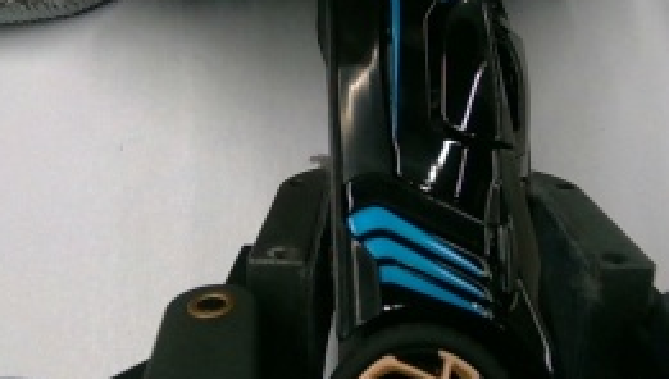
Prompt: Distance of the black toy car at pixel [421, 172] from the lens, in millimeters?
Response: ~81 mm.

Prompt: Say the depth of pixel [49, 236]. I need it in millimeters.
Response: ~137 mm.

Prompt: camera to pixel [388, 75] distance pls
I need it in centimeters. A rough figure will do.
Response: ~9 cm.

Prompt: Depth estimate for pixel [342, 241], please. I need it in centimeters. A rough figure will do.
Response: ~8 cm.

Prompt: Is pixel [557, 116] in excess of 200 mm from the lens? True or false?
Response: False.

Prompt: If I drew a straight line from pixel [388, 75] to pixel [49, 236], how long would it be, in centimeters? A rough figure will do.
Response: ~10 cm.

